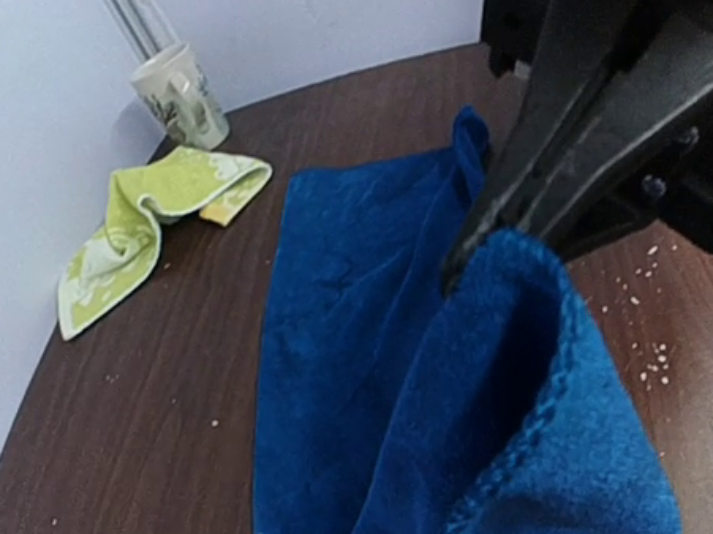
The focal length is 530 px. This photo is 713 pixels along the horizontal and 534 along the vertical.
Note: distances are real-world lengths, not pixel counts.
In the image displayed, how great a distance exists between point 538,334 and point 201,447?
0.33m

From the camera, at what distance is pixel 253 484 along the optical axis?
0.33 metres

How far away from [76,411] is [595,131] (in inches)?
19.49

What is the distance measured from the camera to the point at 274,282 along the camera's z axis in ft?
1.47

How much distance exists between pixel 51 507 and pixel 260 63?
670mm

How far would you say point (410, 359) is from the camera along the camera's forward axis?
0.34 meters

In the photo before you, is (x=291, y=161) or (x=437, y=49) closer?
(x=291, y=161)

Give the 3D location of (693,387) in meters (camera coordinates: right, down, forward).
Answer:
(0.191, 0.068, 0.255)

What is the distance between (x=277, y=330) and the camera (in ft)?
1.34

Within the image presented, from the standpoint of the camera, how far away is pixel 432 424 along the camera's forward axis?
0.344 ft

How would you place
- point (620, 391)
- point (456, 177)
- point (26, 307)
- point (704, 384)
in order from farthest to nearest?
point (26, 307), point (456, 177), point (704, 384), point (620, 391)

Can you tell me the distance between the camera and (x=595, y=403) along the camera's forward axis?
82mm

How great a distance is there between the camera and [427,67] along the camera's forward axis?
636 mm

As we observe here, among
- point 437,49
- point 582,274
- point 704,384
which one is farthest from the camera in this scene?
point 437,49

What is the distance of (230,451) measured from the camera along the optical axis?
35.1cm

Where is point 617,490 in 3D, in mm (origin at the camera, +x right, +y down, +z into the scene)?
(52, 45, 92)

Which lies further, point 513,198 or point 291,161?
point 291,161

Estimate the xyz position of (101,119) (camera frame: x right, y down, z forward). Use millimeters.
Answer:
(-362, -210, 680)

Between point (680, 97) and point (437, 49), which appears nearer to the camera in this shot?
point (680, 97)

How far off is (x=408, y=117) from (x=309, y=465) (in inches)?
15.22

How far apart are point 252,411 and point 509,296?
1.025 ft

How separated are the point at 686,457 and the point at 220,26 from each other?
79.3 cm

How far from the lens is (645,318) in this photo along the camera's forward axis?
0.30 meters
